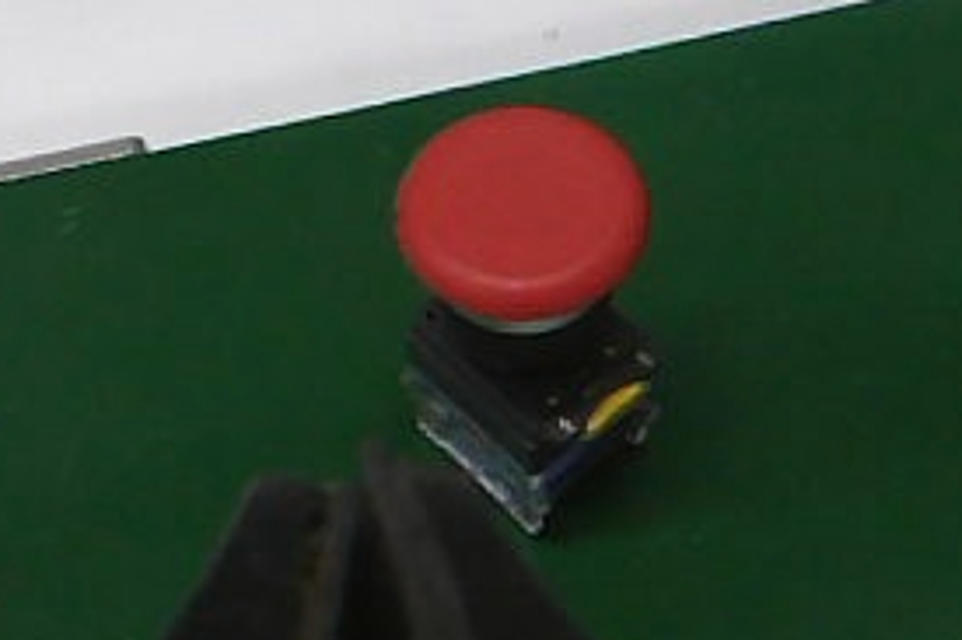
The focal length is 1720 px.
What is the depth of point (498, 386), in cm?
29.2
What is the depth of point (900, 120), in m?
0.35
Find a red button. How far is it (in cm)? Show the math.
Position in the image: (526, 211)
Edges: (400, 213), (648, 213)
Size in pixels = 648 - 400 = 248 px
Real size: about 3.8 cm
Depth = focal length * real size / size in pixels = 1720 * 3.8 / 248 = 26.4 cm
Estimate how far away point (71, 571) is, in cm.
31.7
